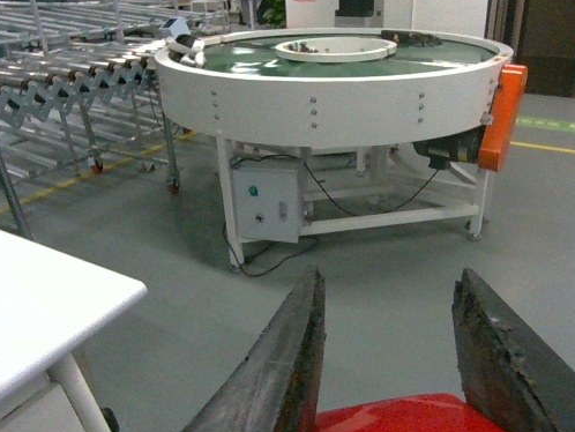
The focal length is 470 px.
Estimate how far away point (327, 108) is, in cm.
156.2
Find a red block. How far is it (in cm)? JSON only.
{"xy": [430, 423], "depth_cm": 7.4}
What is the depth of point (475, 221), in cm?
216.1
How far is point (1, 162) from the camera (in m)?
1.776
